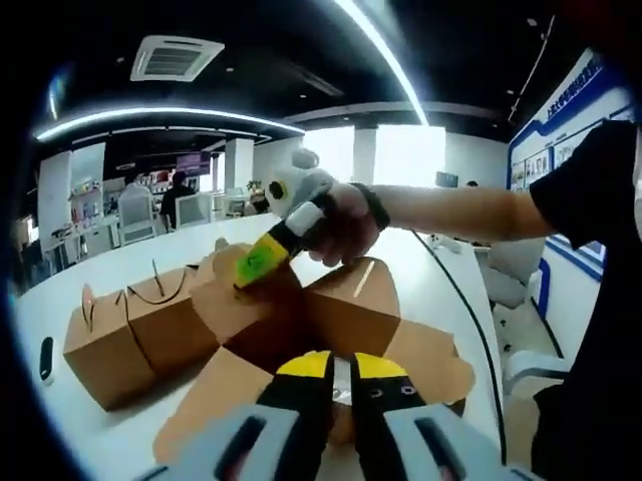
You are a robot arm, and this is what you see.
how far is point (203, 109) from point (441, 129) in real life
[millimetres]

4706

For point (441, 129) and point (457, 349), how much farther from the camera is the first? [millimetres]

3202

I'd like the distance from the camera to point (298, 180). [millimetres]

222

